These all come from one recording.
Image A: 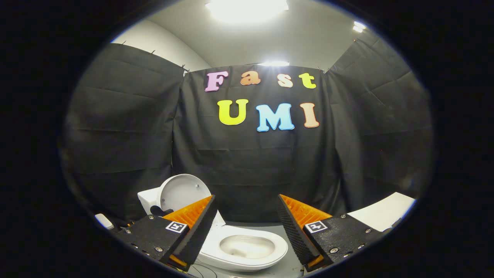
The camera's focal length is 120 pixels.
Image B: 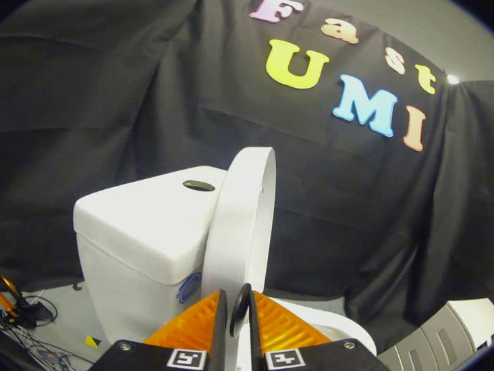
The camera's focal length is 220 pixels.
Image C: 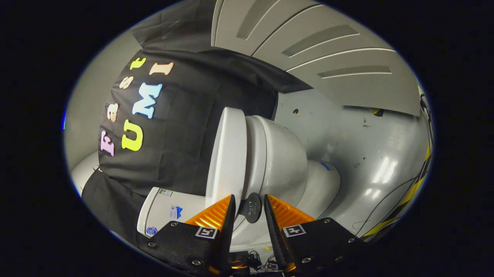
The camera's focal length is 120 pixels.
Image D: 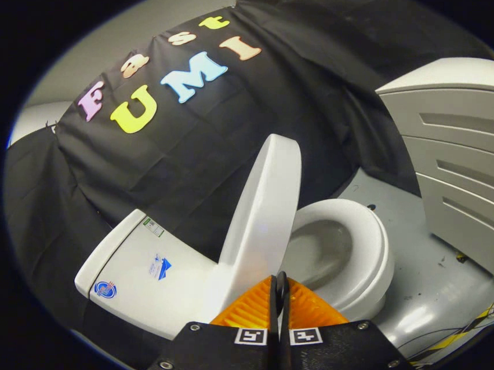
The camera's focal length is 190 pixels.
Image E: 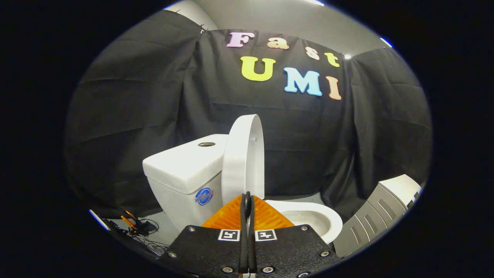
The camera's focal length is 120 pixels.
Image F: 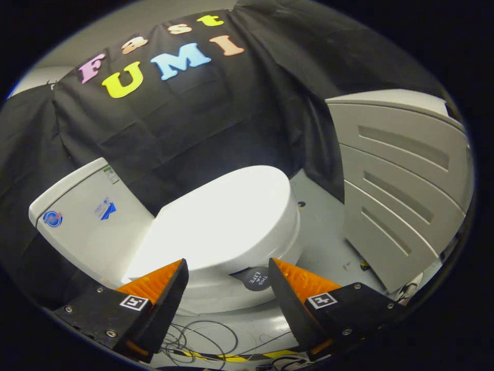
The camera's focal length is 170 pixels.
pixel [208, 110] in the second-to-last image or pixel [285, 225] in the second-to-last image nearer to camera pixel [285, 225] in the second-to-last image
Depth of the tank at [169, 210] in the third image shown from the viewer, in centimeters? 34.5 cm
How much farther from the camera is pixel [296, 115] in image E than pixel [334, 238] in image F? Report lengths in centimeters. 35.8 cm
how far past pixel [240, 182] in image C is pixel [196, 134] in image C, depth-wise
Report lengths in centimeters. 87.0 cm
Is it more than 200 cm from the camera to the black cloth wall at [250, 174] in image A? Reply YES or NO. NO
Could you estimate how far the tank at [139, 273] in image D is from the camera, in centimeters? 33.2 cm
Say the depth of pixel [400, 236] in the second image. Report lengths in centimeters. 105.4 cm
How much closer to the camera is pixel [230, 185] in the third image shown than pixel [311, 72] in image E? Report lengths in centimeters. 82.0 cm
